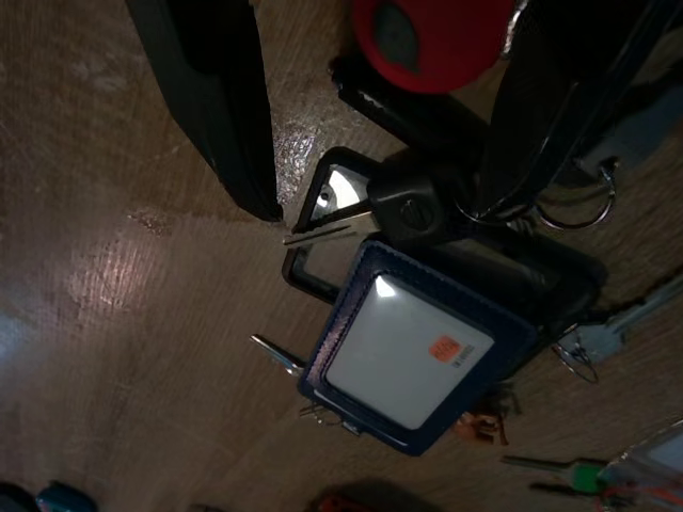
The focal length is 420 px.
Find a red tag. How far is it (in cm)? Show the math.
Location: (431, 28)
Edges: (361, 47), (503, 47)
Span in the image = 503 − 361 = 142 px
True span ≈ 3.5 cm
Distance = focal length × true span ÷ span in the image = 420 × 3.5 ÷ 142 = 10.4 cm
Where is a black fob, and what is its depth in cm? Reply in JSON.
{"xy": [411, 208], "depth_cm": 13.5}
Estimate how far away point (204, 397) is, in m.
0.28
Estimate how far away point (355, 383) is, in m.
0.20
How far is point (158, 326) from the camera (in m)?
0.24
